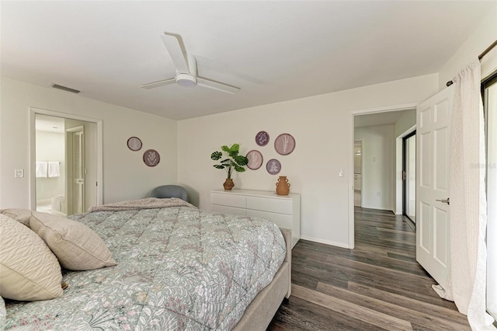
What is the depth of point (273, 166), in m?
3.75
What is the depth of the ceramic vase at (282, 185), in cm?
335.5
